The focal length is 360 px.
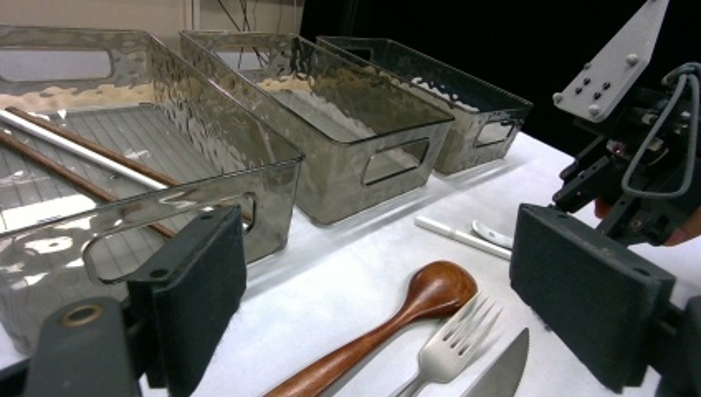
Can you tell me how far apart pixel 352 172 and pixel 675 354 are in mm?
217

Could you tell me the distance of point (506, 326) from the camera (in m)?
0.243

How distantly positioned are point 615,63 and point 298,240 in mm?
242

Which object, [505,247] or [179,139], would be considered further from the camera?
[179,139]

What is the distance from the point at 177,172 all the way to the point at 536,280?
285 millimetres

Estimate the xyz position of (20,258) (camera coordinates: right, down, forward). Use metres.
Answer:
(-0.125, 0.023, 0.136)

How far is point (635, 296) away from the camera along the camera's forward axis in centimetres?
6.6

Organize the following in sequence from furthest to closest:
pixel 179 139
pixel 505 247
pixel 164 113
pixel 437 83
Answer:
pixel 437 83 > pixel 164 113 > pixel 179 139 > pixel 505 247

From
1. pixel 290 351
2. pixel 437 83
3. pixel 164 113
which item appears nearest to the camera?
pixel 290 351

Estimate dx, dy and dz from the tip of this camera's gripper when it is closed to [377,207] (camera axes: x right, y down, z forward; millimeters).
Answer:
(16, 2, 212)

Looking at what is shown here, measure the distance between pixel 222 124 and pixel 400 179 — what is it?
159 millimetres

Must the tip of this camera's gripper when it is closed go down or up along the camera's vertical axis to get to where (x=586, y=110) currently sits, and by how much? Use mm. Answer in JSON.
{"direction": "up", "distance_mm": 65}

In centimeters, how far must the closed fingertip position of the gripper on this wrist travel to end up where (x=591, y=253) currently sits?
5.5

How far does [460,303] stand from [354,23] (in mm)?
861

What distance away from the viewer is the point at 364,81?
1.363 feet

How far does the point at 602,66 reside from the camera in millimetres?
232

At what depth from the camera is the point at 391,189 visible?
0.325 m

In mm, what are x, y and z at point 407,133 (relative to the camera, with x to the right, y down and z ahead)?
(47, -51, 285)

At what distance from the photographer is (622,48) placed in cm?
22.4

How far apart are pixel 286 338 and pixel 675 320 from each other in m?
0.174

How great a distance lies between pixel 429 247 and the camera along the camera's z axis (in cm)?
29.4

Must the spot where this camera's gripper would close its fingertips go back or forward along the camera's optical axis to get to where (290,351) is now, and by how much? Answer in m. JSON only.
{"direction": "forward", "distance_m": 0.082}

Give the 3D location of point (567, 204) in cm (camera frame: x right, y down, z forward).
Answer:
(17.7, 0.5, 28.7)

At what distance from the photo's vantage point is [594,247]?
0.249 feet

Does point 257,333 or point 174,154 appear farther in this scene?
point 174,154

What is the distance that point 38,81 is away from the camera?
1.033 ft

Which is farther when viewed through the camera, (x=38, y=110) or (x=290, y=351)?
(x=38, y=110)
